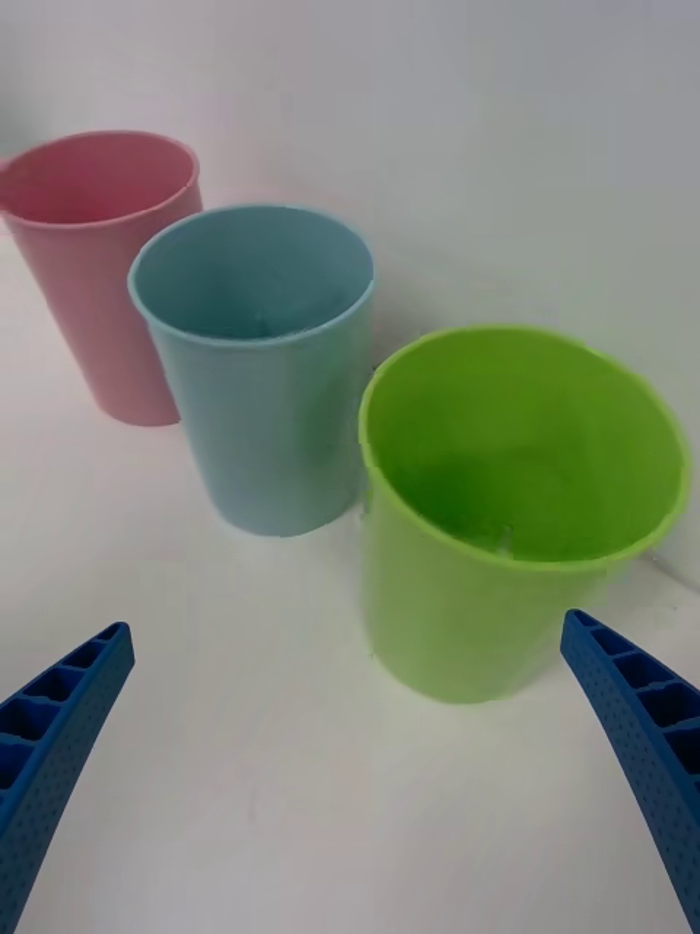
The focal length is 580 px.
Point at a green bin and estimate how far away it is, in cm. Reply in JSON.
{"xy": [492, 488], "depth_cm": 45.3}
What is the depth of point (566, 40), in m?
0.336
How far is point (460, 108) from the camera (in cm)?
40.2
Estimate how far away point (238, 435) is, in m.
0.406
